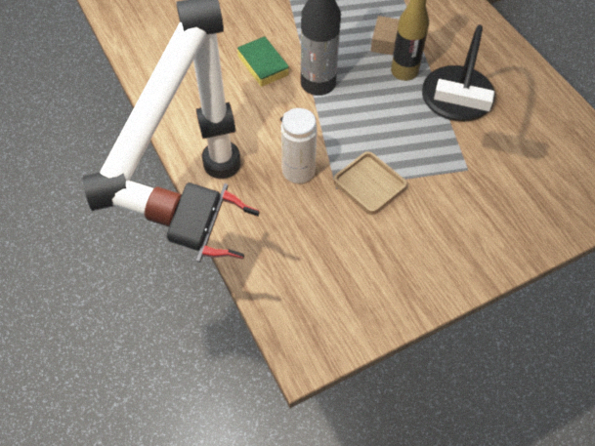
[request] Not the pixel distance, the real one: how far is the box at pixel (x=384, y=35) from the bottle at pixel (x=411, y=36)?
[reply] ~0.4 feet
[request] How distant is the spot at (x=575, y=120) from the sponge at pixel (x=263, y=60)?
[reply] ~2.2 feet
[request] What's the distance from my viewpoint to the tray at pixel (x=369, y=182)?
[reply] ~4.3 feet
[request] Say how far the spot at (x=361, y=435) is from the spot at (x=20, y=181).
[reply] ~4.9 feet
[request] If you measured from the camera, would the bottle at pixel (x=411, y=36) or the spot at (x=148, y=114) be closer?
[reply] the spot at (x=148, y=114)
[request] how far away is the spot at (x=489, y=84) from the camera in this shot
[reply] ~4.7 feet
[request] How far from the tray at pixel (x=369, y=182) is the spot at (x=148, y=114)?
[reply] ~1.6 feet
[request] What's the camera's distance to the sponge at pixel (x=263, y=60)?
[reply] ~4.8 feet
